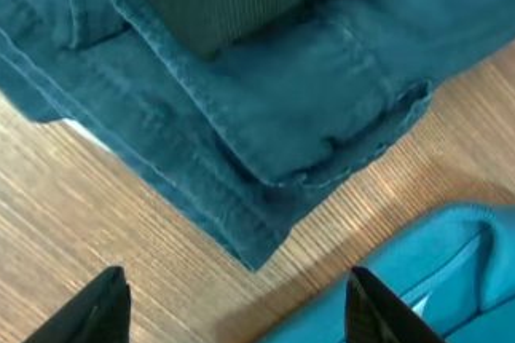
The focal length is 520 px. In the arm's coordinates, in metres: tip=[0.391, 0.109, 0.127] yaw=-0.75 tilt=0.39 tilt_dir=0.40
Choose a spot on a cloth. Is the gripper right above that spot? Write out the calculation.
Cloth: at (243, 131)
Going straight down, the gripper lands at: (211, 219)
Error right in the picture ≈ 0.006 m
Error up in the picture ≈ 0.026 m
Picture right, in the arm's axes = (cos(yaw), sin(yaw)) = (cos(-0.75), sin(-0.75)) = (0.732, -0.682)
Picture up, in the arm's axes = (-sin(yaw), cos(yaw)) = (0.682, 0.732)
Move = error right · picture right + error up · picture up = 0.006 · (0.732, -0.682) + 0.026 · (0.682, 0.732) = (0.022, 0.015) m
Target = tip + move = (0.391, 0.109) + (0.022, 0.015) = (0.413, 0.124) m
Length of the move = √(0.022² + 0.015²) = 0.027 m
Lined up (within 0.02 m)? 0.027 ≥ 0.02, so no
